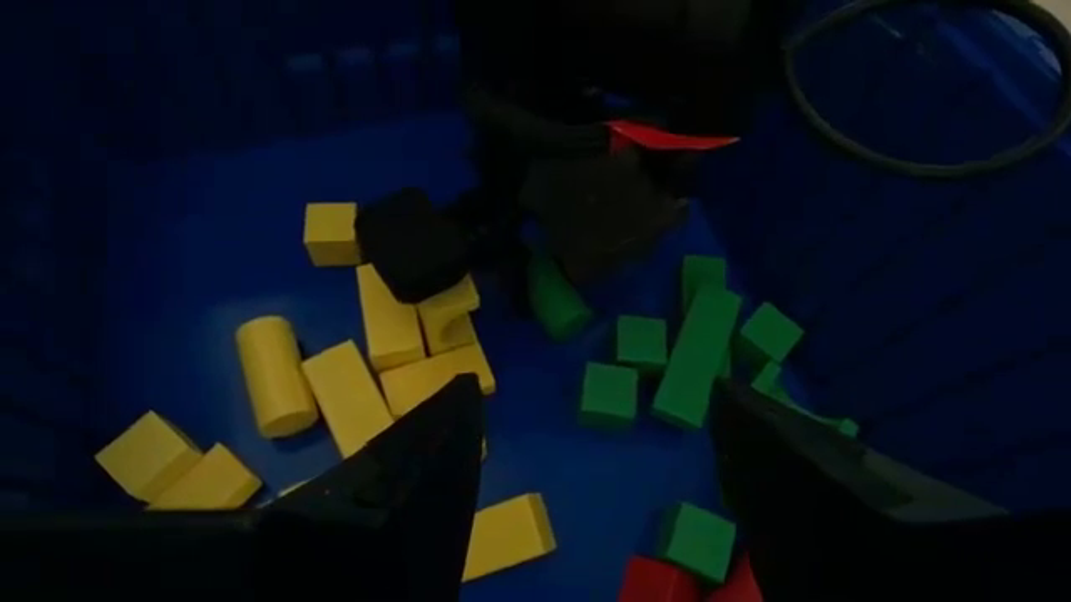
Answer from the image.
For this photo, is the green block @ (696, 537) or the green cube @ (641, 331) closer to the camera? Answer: The green block is the nearer one.
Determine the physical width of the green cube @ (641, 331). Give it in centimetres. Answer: Maybe 3.1 centimetres.
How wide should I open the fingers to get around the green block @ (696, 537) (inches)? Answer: 1.4 inches or so.
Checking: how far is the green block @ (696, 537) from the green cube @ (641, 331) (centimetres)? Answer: Estimated: 11.6 centimetres.
